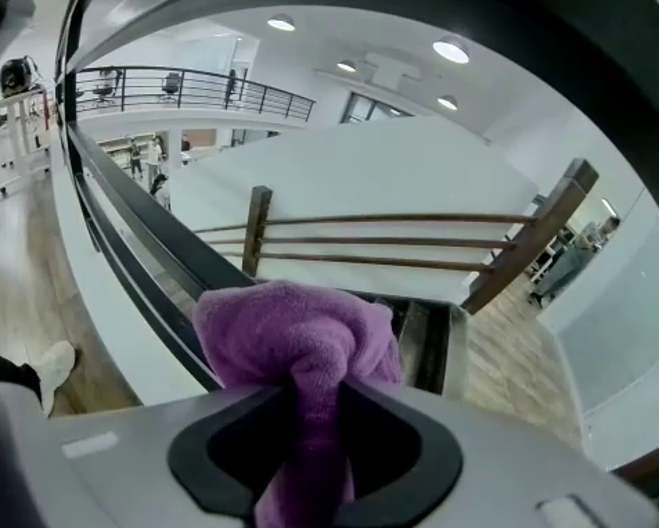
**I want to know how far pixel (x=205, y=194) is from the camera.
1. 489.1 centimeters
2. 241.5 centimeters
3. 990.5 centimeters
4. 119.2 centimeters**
2. 241.5 centimeters

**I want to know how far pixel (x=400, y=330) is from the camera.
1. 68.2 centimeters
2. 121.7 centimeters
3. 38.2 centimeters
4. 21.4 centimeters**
2. 121.7 centimeters

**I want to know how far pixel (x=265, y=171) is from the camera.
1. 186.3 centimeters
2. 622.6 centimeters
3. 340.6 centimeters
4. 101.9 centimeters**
1. 186.3 centimeters

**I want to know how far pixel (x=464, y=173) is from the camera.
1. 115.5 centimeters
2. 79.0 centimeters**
1. 115.5 centimeters

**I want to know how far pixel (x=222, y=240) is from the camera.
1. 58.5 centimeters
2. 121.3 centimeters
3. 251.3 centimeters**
3. 251.3 centimeters

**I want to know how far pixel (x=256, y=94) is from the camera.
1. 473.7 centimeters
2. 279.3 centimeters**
1. 473.7 centimeters

